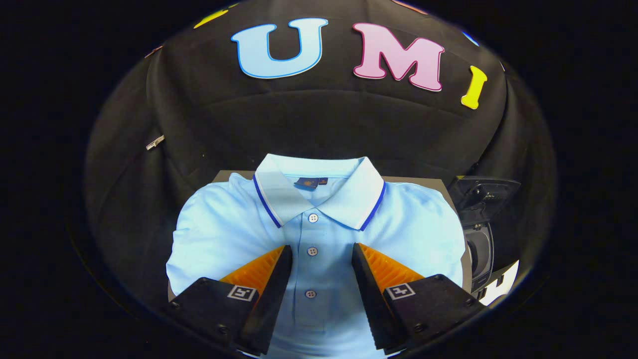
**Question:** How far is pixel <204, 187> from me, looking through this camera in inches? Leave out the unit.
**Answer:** 8.2

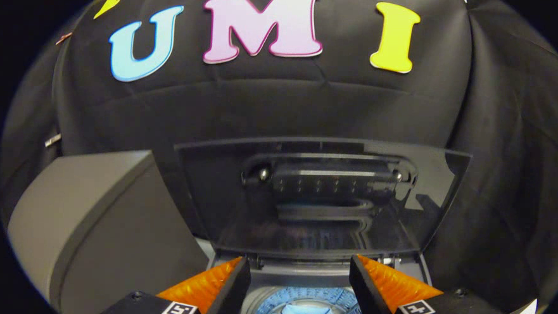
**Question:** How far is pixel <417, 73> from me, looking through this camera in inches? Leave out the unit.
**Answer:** 21.5

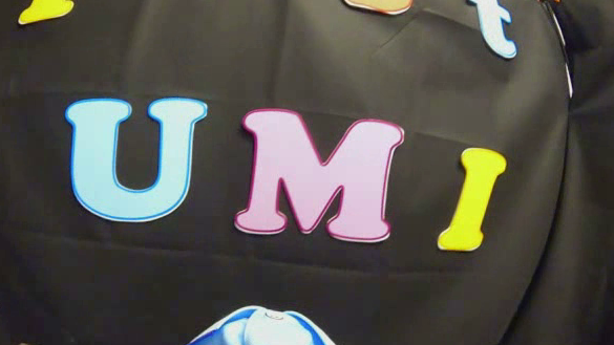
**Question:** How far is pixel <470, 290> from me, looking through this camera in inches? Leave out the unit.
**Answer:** 34.2

